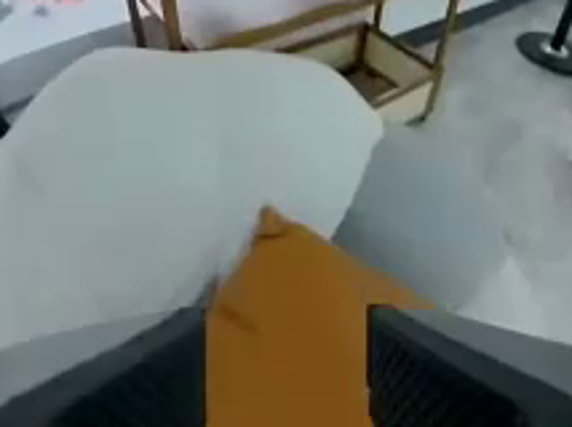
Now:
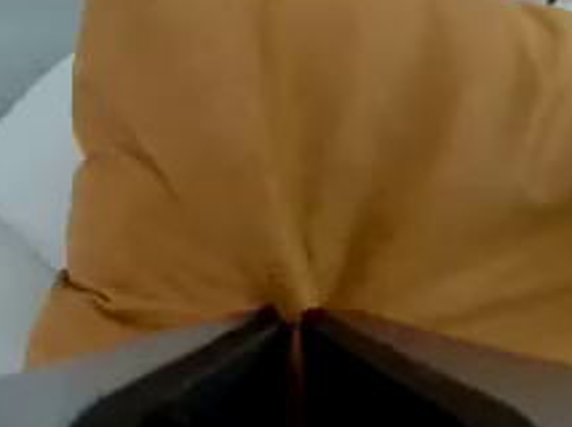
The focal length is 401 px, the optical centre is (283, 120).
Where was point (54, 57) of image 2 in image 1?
out of view
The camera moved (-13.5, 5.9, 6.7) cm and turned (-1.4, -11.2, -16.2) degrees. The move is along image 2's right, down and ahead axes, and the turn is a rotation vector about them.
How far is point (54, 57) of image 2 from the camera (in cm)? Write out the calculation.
Match in image 1: out of view, so can't triangulate
Depth ≈ 33.4 cm
